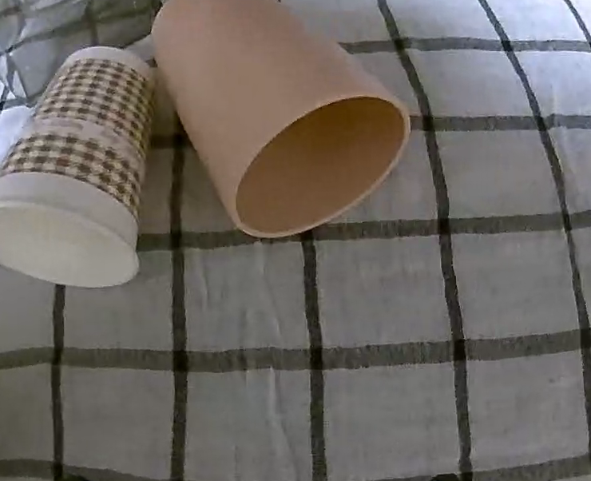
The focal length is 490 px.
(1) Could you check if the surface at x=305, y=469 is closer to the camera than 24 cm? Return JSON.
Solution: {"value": true}
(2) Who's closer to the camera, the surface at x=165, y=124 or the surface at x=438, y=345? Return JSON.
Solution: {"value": "surface at x=438, y=345"}
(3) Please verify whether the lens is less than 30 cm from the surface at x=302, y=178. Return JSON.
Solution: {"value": true}
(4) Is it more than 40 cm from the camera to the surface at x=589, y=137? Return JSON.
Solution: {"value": false}
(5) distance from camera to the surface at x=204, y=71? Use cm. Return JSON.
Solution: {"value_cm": 17.3}
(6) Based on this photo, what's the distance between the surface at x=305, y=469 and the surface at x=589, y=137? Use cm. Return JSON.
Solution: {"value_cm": 20.8}
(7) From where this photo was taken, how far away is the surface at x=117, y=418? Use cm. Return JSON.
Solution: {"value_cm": 18.5}
